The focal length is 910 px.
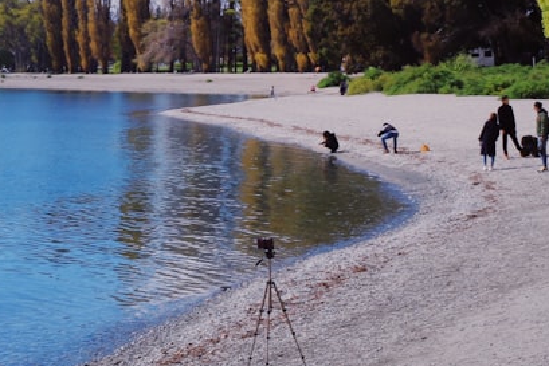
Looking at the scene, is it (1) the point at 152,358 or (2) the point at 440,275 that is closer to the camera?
(1) the point at 152,358

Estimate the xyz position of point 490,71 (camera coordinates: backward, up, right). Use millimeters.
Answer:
(-47769, 5786, 11080)

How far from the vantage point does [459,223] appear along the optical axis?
1754cm

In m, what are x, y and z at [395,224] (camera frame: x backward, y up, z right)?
(-18.98, -0.82, 2.43)

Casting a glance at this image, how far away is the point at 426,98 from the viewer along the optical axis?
4242cm

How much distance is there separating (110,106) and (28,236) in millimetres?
44319

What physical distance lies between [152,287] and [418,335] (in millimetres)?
5690

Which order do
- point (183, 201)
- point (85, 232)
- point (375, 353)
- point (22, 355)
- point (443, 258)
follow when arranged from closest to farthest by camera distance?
point (375, 353) < point (22, 355) < point (443, 258) < point (85, 232) < point (183, 201)

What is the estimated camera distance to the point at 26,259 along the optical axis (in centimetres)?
1702

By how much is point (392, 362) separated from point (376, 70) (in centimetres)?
4669

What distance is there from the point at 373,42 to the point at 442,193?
37.6 metres

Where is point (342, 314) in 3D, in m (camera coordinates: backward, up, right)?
(-11.52, -1.60, 0.83)

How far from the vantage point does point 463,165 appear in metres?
26.0

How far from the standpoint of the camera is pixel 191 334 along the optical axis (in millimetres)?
11561

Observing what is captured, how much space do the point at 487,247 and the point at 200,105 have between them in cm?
4593

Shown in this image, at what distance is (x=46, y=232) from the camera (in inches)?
772

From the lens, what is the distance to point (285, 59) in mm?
78361

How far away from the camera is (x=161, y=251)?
17284 mm

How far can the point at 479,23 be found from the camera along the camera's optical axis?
53.4m

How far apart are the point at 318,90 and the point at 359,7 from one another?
19.6 feet

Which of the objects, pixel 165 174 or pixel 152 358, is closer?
pixel 152 358

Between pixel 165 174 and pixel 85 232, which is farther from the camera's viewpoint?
pixel 165 174

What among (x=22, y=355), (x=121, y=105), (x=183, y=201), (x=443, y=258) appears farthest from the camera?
(x=121, y=105)
